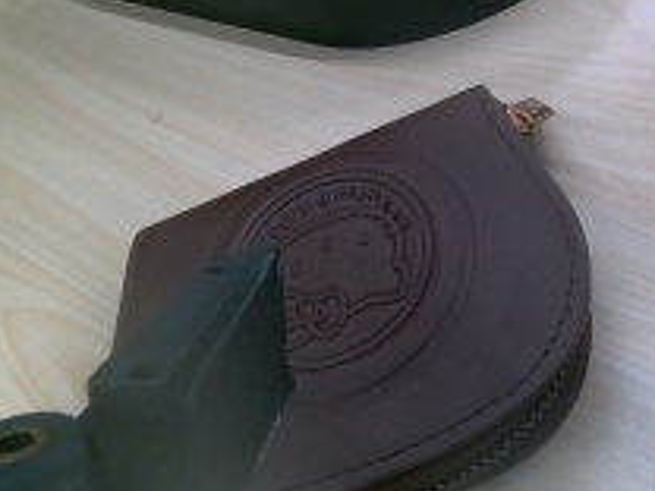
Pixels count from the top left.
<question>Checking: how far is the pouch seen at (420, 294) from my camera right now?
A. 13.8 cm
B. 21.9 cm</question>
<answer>A</answer>
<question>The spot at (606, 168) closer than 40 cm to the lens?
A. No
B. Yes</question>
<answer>B</answer>
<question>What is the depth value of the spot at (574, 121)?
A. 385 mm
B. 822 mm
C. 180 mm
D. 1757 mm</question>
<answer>C</answer>
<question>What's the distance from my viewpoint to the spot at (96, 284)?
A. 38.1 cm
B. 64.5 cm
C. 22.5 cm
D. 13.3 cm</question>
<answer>C</answer>
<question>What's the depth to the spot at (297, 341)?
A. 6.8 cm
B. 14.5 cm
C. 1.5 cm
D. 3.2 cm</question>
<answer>B</answer>
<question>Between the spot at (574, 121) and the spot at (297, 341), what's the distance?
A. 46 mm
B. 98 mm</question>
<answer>B</answer>
